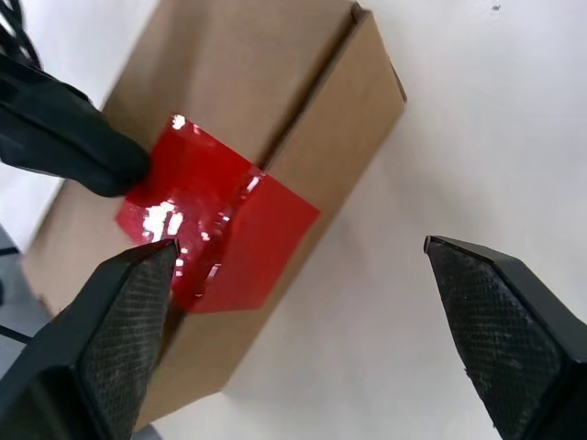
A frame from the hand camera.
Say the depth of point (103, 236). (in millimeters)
136
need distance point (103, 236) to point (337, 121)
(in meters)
0.095
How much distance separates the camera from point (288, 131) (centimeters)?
10.7
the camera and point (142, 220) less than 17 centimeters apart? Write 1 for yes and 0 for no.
1
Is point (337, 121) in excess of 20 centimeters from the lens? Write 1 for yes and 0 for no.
0
